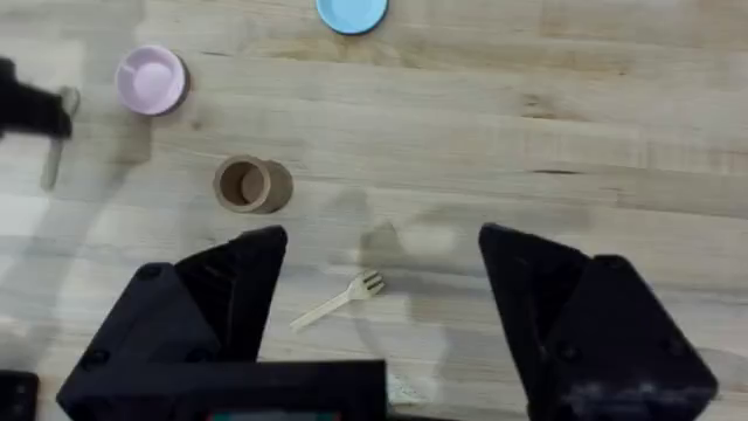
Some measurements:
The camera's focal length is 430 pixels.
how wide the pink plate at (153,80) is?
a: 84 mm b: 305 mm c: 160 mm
a

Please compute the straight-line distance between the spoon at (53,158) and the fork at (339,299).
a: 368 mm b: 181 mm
a

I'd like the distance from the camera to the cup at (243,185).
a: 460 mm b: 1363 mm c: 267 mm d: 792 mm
a

